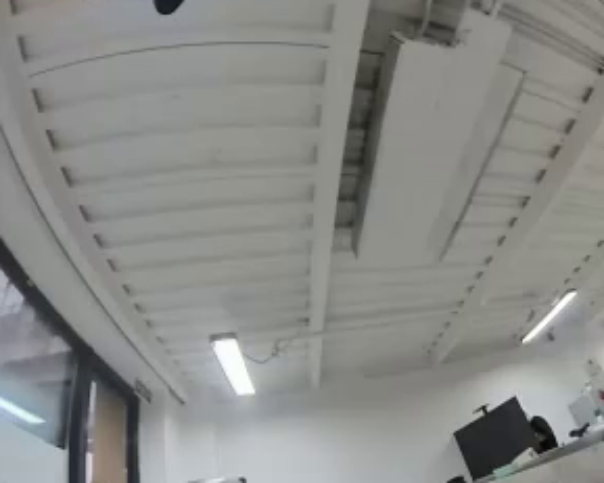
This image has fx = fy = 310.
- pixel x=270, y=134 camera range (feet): 6.3
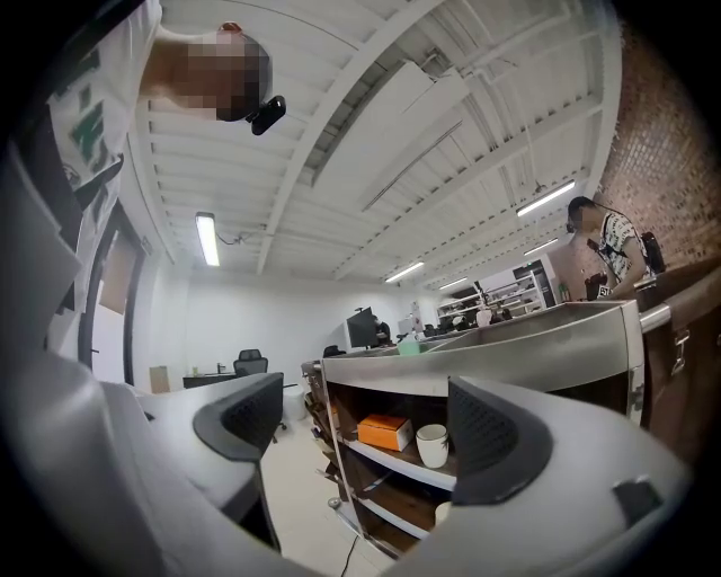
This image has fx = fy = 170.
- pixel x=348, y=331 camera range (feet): 12.8
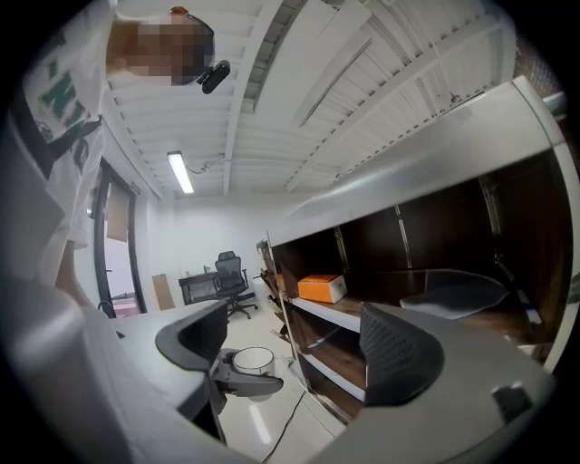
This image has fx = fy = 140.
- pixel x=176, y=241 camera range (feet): 8.8
